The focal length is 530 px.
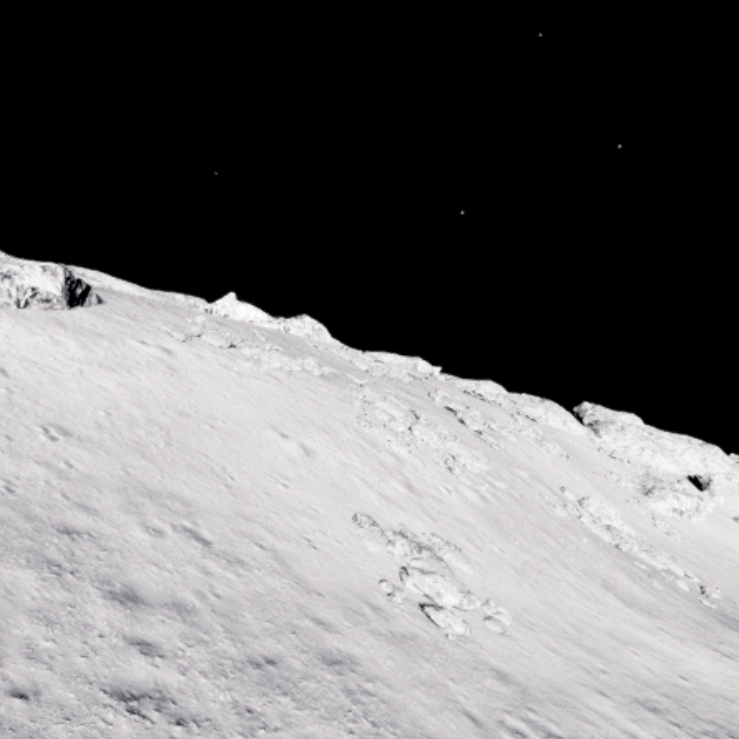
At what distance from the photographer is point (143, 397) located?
19537 millimetres

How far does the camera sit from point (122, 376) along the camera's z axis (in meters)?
20.6

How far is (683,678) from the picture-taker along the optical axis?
17.7 metres

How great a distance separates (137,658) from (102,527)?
3.79 m

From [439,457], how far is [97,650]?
19.4 meters

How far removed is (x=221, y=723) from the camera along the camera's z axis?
8.26 meters

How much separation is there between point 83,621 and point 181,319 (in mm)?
24745

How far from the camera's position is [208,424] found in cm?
1961

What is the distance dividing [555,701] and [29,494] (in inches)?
510

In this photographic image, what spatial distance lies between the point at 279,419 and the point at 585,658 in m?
13.9

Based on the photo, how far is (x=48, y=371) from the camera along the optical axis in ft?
60.7

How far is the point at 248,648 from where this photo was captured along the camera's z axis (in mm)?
10108

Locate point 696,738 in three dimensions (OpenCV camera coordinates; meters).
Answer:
(8.62, 9.69, 14.30)

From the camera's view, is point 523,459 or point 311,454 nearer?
point 311,454

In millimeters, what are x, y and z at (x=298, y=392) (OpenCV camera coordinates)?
(-3571, 1162, 26935)

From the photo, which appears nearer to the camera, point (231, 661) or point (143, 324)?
point (231, 661)

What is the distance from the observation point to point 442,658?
12750mm

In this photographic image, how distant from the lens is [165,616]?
32.5 ft

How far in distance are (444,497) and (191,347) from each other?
565 inches

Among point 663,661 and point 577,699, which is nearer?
point 577,699

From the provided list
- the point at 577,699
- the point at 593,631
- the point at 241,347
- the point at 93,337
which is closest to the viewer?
the point at 577,699

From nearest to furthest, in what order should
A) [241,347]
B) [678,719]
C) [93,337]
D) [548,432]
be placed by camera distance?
[678,719] < [93,337] < [241,347] < [548,432]

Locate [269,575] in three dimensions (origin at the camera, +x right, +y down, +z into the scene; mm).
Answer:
(-2330, 4837, 12778)
